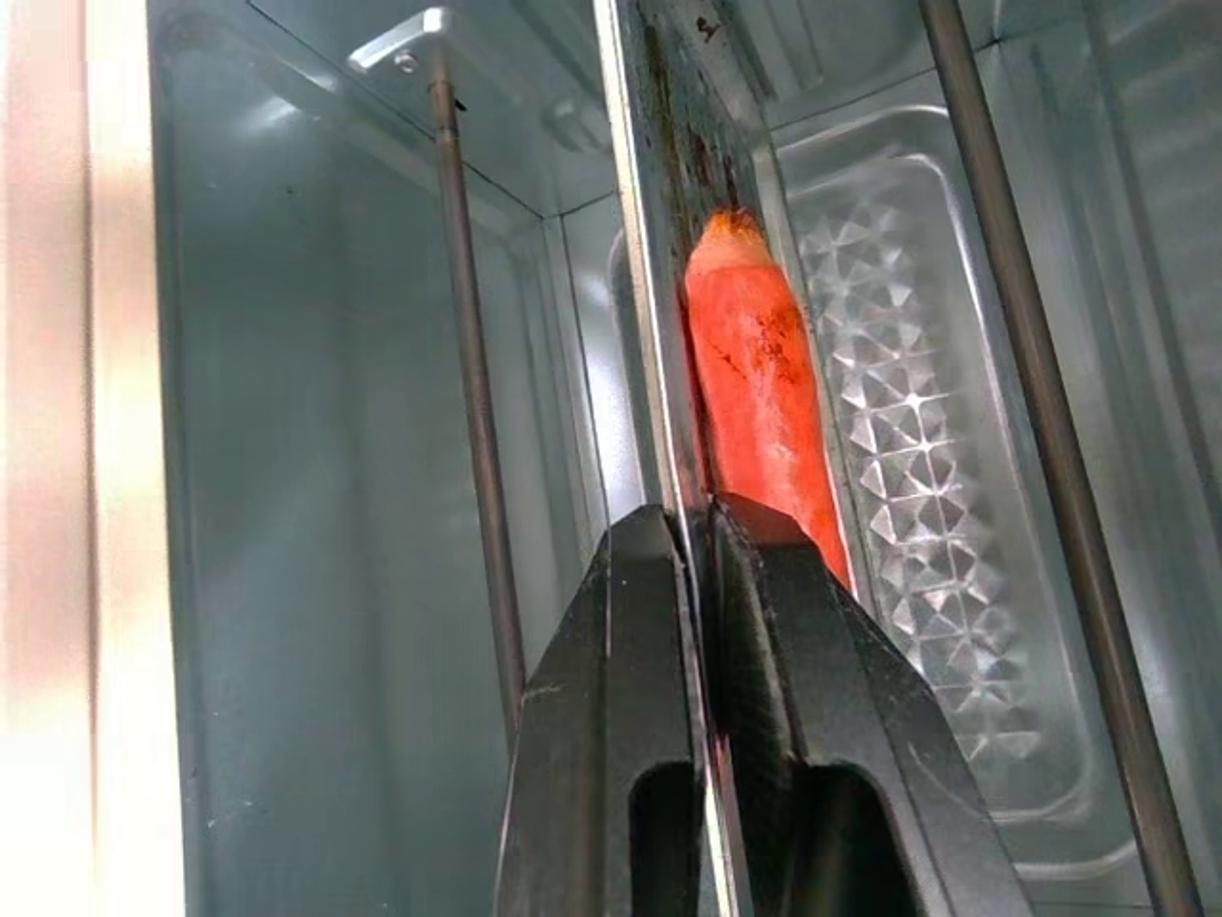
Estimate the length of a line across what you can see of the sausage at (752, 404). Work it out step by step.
Actual size ≈ 1.5 cm
Opposite edges: (705, 413), (816, 393)
Size in pixels = sqrt((816 - 705)^2 + (413 - 393)^2) = 113 px
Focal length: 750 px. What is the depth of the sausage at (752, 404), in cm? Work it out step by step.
Distance from the camera = focal length * actual size / size in pixels = 750 * 1.5 / 113 = 10.0 cm
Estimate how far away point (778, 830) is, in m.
0.064
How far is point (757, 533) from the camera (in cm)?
8.2
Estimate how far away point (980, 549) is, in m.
0.284
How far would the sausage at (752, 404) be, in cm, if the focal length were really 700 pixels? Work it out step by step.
Distance from the camera = focal length * actual size / size in pixels = 700 * 1.5 / 113 = 9.3 cm
